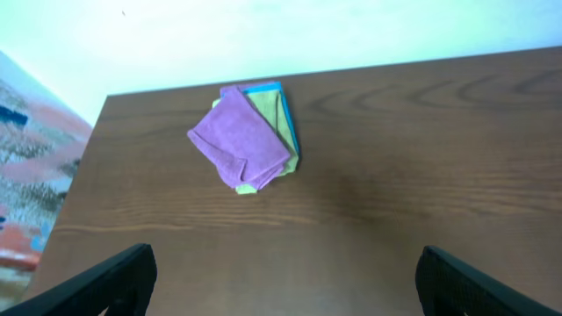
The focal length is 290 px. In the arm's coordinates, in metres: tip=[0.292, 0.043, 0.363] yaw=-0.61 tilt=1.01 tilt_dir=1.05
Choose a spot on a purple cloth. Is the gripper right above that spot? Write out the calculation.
Purple cloth: at (233, 136)
Spot straight below the gripper: (317, 314)
Offset right in the picture ≈ -0.124 m
Offset up in the picture ≈ 0.257 m
Picture right, in the arm's axes = (cos(yaw), sin(yaw)) = (cos(-0.61), sin(-0.61)) = (0.820, -0.573)
Picture up, in the arm's axes = (-sin(yaw), cos(yaw)) = (0.573, 0.820)
Move = offset right * picture right + offset up * picture up = -0.124 * (0.820, -0.573) + 0.257 * (0.573, 0.820) = (0.046, 0.282) m
New position = tip + move = (0.292, 0.043) + (0.046, 0.282) = (0.338, 0.325) m
Length of the move = sqrt(0.046^2 + 0.282^2) = 0.286 m
Lined up (within 0.02 m)? 0.286 >= 0.02, so no
